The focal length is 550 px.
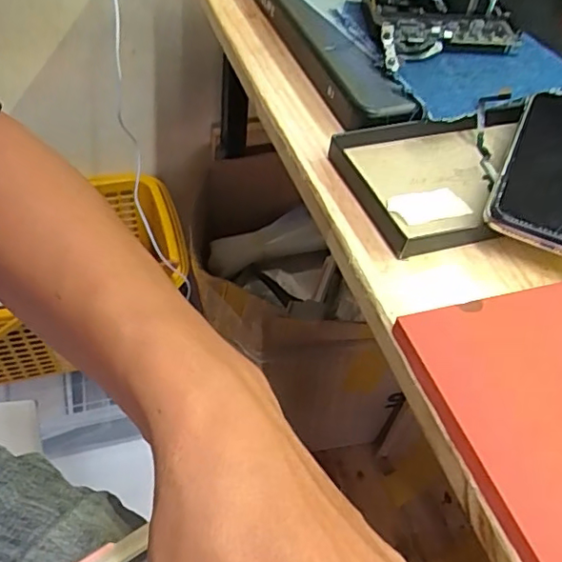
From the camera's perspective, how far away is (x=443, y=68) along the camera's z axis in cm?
39.5

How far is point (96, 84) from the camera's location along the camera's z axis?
30.08 inches

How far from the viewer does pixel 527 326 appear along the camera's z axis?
0.907ft

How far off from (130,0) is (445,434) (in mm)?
676

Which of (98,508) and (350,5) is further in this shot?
(350,5)

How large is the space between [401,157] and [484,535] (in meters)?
0.235

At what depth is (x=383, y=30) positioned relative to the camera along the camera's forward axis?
0.394 m

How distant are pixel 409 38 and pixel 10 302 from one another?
31.2cm

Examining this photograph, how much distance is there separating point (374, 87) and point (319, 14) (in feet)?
0.322

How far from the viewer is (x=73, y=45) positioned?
0.733 metres

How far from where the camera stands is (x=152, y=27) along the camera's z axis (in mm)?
734

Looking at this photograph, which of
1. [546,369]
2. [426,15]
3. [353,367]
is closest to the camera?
[546,369]

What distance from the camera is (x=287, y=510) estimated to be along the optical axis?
0.510 ft

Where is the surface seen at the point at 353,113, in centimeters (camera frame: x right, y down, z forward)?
(4.6, -10.8, 37.8)

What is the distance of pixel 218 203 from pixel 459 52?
525mm

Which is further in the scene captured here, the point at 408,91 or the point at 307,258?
the point at 307,258

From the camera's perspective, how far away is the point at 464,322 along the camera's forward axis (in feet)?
0.903

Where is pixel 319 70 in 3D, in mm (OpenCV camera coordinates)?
(26, -149, 415)

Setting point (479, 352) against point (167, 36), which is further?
point (167, 36)

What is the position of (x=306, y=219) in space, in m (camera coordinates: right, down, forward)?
(0.038, -0.096, 0.910)

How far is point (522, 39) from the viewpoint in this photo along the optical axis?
0.415 meters

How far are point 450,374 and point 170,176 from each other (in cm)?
79.6

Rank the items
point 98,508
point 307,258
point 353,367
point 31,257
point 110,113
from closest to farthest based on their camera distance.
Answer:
point 31,257
point 98,508
point 353,367
point 110,113
point 307,258
